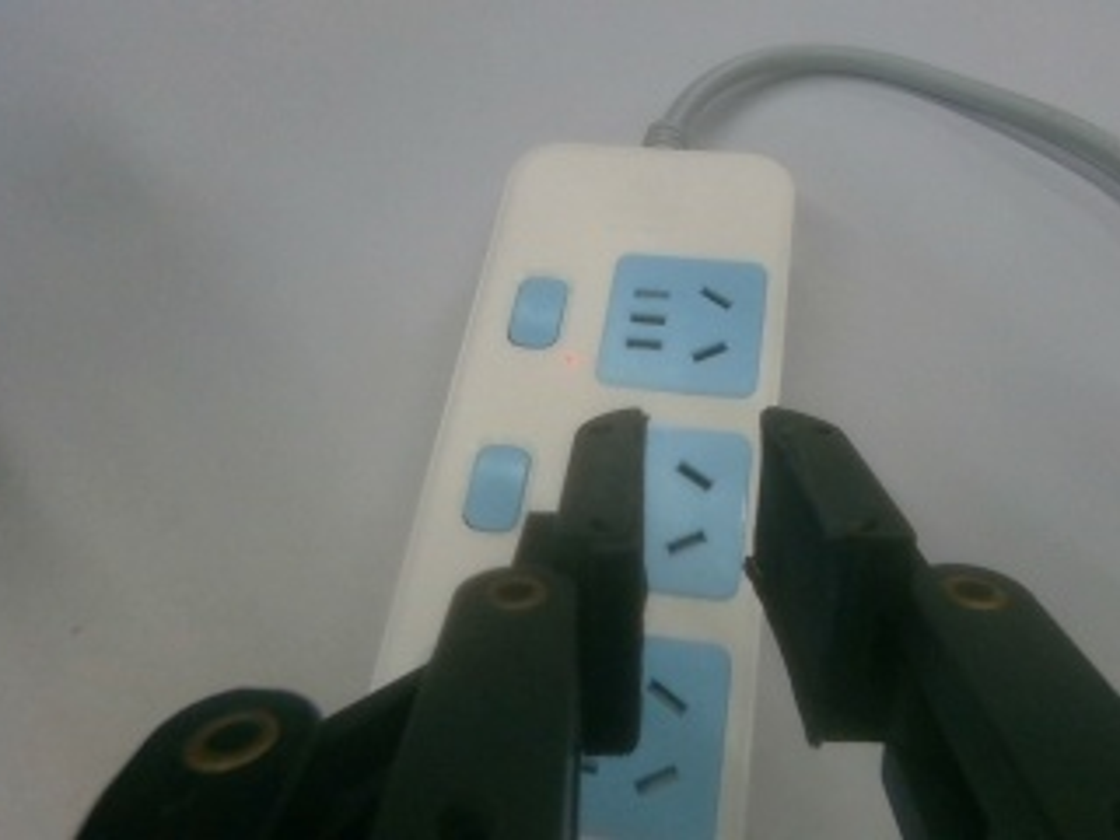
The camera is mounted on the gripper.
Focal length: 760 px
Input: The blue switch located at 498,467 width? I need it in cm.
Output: approx. 1.2 cm
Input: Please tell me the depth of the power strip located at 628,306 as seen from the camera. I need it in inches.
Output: approx. 6.6 in
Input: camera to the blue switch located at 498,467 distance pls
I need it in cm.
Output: approx. 15.6 cm
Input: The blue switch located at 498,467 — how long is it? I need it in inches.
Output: approx. 0.7 in
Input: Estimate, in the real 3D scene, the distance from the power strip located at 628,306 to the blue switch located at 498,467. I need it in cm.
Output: approx. 4.6 cm
